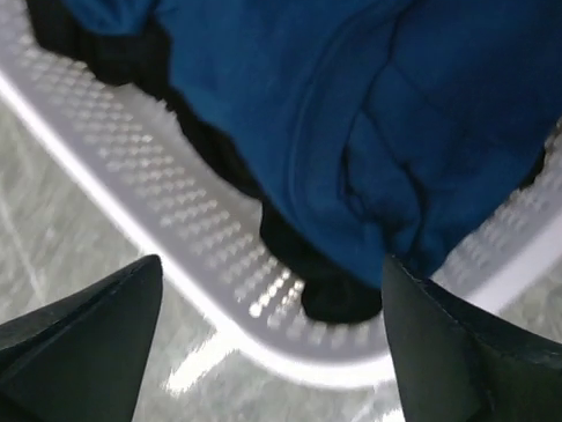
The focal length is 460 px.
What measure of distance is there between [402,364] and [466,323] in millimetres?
37

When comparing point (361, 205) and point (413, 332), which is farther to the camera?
point (361, 205)

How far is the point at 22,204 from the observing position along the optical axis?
0.372 metres

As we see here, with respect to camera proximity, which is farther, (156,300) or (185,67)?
(185,67)

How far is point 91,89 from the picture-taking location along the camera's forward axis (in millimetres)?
299

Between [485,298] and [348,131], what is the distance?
0.308ft

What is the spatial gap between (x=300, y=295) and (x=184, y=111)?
0.133m

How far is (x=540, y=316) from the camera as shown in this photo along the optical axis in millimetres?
258

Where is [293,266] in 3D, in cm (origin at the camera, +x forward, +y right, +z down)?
(25.3, 0.7, 3.1)

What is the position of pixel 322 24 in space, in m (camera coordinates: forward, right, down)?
(0.189, 0.017, -0.078)

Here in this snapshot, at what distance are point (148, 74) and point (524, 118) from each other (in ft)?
0.707

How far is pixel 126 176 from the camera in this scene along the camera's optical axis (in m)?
0.257

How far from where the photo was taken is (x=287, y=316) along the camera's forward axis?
0.240 meters

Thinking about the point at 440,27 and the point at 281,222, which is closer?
the point at 440,27

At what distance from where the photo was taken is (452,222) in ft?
0.748

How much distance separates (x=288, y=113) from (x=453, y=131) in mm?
78

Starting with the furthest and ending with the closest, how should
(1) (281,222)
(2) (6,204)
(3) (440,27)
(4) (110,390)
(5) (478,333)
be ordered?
(2) (6,204) → (1) (281,222) → (3) (440,27) → (4) (110,390) → (5) (478,333)

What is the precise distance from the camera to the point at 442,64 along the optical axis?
0.197m

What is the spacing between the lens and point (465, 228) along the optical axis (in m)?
0.228

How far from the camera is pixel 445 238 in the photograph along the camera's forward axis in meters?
0.232

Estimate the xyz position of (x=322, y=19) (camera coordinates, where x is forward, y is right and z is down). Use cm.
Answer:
(18.9, 1.7, -8.0)

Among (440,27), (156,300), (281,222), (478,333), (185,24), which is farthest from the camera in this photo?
(281,222)

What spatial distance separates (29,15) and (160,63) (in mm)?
89
